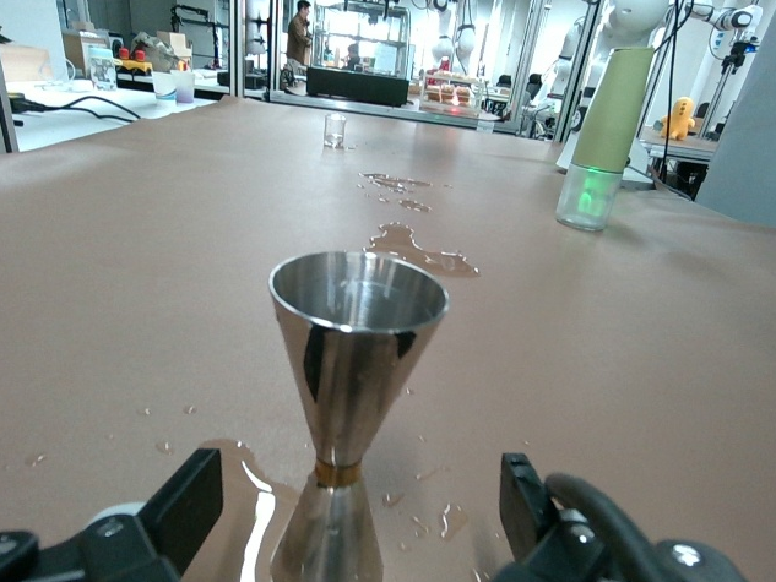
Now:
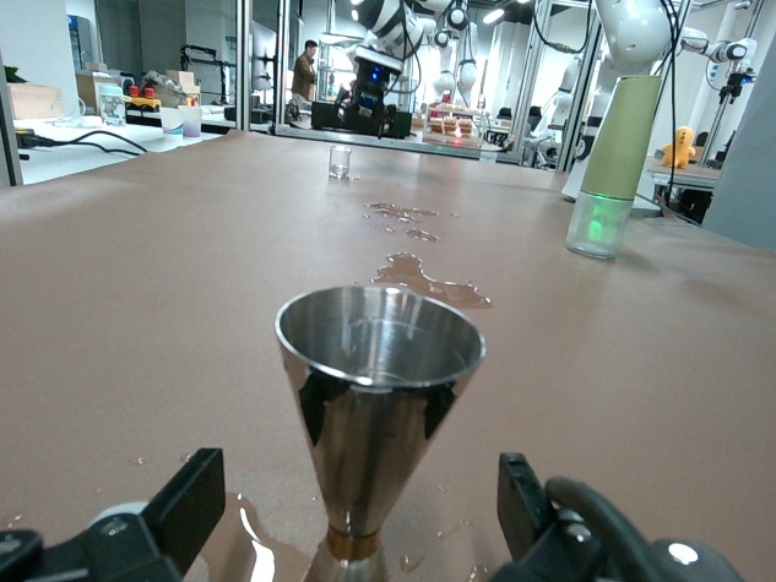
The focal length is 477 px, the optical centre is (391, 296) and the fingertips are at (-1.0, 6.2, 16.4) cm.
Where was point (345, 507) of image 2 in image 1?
[330, 441]
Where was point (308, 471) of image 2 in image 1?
[300, 422]
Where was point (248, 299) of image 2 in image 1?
[244, 266]
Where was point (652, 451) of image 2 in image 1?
[624, 411]
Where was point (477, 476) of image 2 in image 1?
[455, 429]
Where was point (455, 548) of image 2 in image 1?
[432, 489]
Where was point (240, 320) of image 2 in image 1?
[237, 286]
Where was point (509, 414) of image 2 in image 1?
[490, 376]
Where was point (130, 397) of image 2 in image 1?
[135, 355]
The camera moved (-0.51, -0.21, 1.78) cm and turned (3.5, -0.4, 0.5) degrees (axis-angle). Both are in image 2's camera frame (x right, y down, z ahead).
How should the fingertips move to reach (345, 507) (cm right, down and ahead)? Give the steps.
Match in image 1: (330, 441)
Lens distortion: small
Corrected for the turn = (330, 441) rotated by (-3.5, 0.4, -0.5) degrees = (334, 474)
Shift in y = 474 - 507 = -33 px
Pixels from centre = 474 - 296 = 178 px
Depth = (focal length · move down - pixels from centre · move ahead) / shift = (477 · (-0.21) - 178 · 1.78) / (-33) = (-100.17 - 316.84) / (-33) = -417.01 / (-33) = 12.6 cm
Right of the camera = (x - centre x) · depth / focal length = (345 - 391) · 12.6 / 477 = -1.2 cm
Down from the camera = (y - centre y) · depth / focal length = (507 - 296) · 12.6 / 477 = 5.6 cm
Offset = (right, down, depth) - fingertips = (-1.2, 5.6, 12.6) - (-1.0, 6.2, 16.4) = (-0.2, -0.6, -3.8) cm
Would closing now pinch that exact spot? maybe
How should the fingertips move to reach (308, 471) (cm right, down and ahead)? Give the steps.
Match in image 1: (300, 422)
Lens distortion: small
Corrected for the turn = (300, 422) rotated by (-3.5, 0.4, -0.5) degrees = (303, 454)
Shift in y = 454 - 471 = -17 px
Pixels from centre = 454 - 296 = 158 px
Depth = (focal length · move down - pixels from centre · move ahead) / shift = (477 · (-0.21) - 158 · 1.78) / (-17) = (-100.17 - 281.24) / (-17) = -381.41 / (-17) = 22.4 cm
Right of the camera = (x - centre x) · depth / focal length = (308 - 391) · 22.4 / 477 = -3.9 cm
Down from the camera = (y - centre y) · depth / focal length = (471 - 296) · 22.4 / 477 = 8.2 cm
Offset = (right, down, depth) - fingertips = (-3.9, 8.2, 22.4) - (-1.0, 6.2, 16.4) = (-2.9, 2.0, 6.0) cm
Would closing now pinch that exact spot? no
